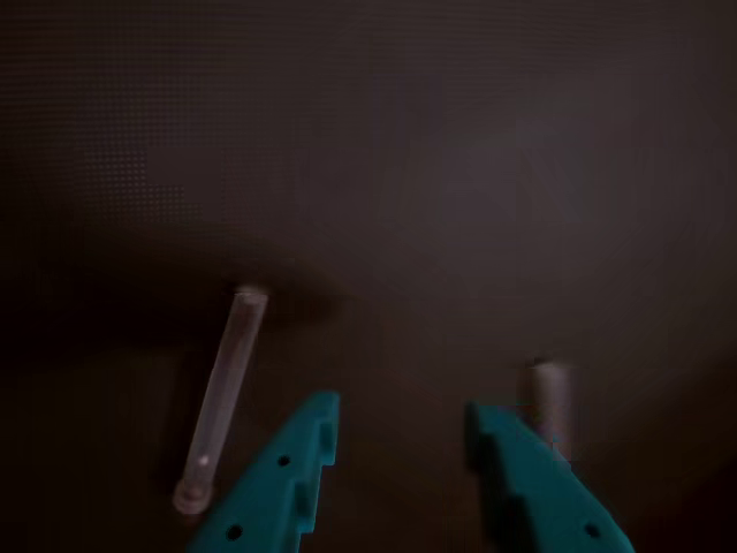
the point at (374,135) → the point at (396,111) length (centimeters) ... 0.9
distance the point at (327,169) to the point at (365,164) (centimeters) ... 1.0
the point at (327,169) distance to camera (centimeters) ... 16.3
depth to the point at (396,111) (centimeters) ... 16.0
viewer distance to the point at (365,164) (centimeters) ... 16.6
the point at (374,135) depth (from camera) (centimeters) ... 16.2
